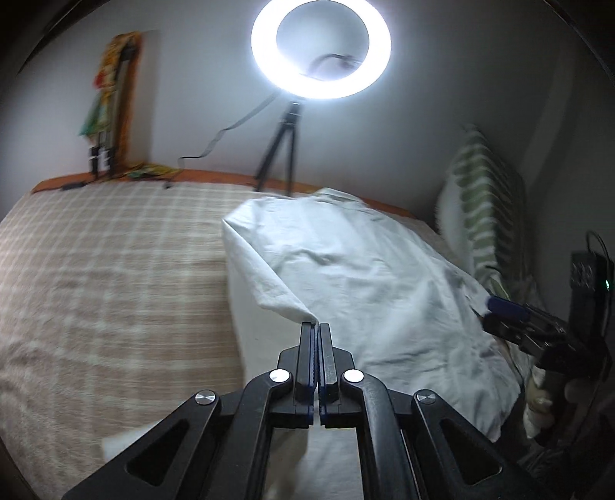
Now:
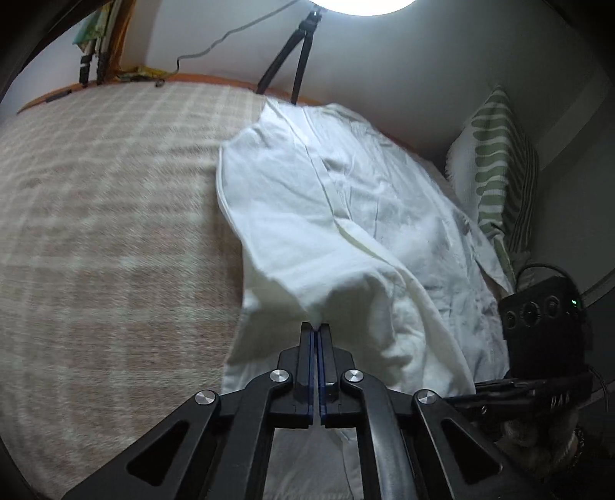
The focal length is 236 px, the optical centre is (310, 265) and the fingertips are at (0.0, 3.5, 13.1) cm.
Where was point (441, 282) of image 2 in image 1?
[434, 343]
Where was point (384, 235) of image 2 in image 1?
[379, 315]
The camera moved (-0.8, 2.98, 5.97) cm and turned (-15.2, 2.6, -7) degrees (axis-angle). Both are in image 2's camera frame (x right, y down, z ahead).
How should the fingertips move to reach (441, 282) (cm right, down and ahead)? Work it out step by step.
In image 1: (434, 343)
Lens distortion: too large to triangulate
Depth ≈ 25.7 cm
Right of the camera ≈ 16.0 cm
Down from the camera ≈ 2.0 cm
Offset = (right, down, depth) - fingertips = (16.0, 2.0, 25.7) - (0.0, 3.5, 13.1) = (16.0, -1.5, 12.6) cm
Is that point where the fingertips would close? no
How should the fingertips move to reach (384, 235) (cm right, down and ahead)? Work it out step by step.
In image 1: (379, 315)
Lens distortion: too large to triangulate
Depth ≈ 25.8 cm
Right of the camera ≈ 8.4 cm
Down from the camera ≈ -3.5 cm
Offset = (right, down, depth) - fingertips = (8.4, -3.5, 25.8) - (0.0, 3.5, 13.1) = (8.4, -7.0, 12.7) cm
Is that point where the fingertips would close? no
